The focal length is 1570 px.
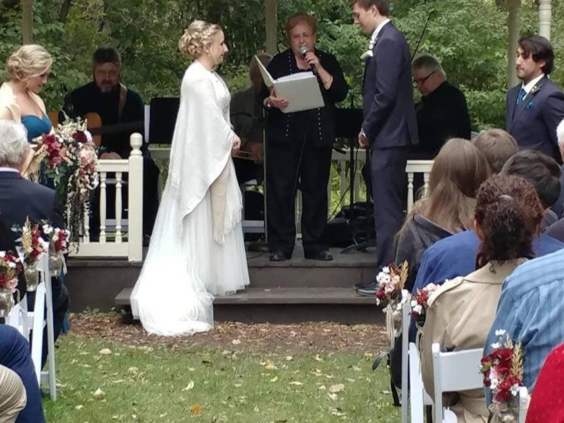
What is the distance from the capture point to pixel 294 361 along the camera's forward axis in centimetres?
1014

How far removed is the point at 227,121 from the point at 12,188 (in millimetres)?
3853

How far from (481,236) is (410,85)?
6.56 meters

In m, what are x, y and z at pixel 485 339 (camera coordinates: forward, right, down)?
(4.85, 0.63, 0.40)

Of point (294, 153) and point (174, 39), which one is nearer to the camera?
point (294, 153)

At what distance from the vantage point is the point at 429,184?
647 cm

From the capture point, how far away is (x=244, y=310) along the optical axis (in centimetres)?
1179

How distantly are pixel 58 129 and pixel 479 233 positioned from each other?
6271mm

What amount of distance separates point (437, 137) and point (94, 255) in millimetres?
3043

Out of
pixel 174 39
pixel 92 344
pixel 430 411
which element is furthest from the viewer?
pixel 174 39

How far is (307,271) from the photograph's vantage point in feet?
40.4

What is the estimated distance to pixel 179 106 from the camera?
12.7m

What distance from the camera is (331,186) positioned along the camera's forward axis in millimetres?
22502

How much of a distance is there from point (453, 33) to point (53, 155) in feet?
41.5

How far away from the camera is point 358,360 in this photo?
10.2 metres

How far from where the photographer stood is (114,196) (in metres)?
14.6

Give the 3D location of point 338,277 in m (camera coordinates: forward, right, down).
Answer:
(12.31, 0.44, 0.52)

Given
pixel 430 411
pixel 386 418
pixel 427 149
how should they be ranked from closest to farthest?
pixel 430 411
pixel 386 418
pixel 427 149

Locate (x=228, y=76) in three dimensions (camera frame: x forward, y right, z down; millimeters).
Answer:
(21649, -740, -1858)

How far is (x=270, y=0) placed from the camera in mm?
16059

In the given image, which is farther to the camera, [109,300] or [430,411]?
[109,300]

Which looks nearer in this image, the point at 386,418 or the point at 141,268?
the point at 386,418

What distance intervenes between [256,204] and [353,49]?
317 inches
